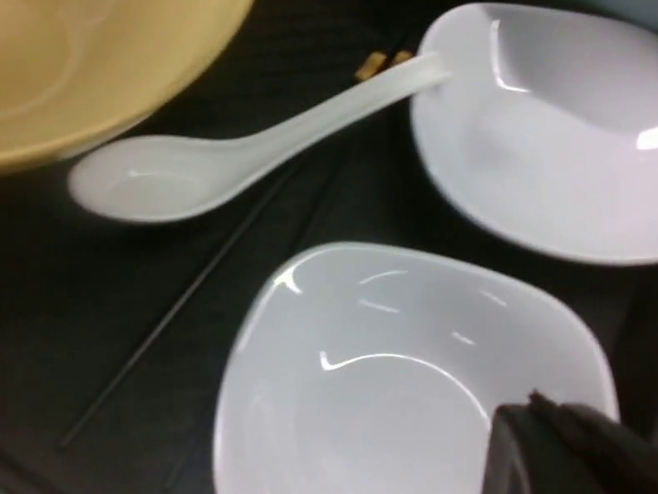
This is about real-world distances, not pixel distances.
point <489, 326> / point <149, 232> distance - 13.0 cm.
point <646, 319> camera depth - 28.9 cm.
point <409, 284> depth - 26.8 cm.
depth at point <149, 232> - 28.3 cm.
depth to point <522, 290> - 27.0 cm.
depth reading for point <337, 187> - 30.5 cm.
point <604, 303> z distance from camera - 29.8 cm.
